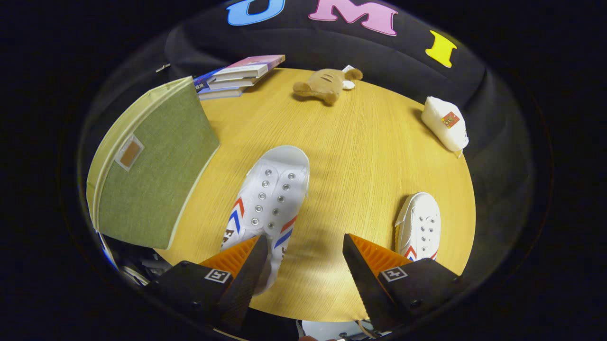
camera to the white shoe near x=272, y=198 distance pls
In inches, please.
6.7 in

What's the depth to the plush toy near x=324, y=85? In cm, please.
33.1 cm

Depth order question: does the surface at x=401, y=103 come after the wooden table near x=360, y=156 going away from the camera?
yes

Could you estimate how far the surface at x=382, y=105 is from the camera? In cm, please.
39.6 cm

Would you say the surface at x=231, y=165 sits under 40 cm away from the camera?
yes

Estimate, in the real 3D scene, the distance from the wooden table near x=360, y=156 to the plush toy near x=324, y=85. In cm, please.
23.5 cm

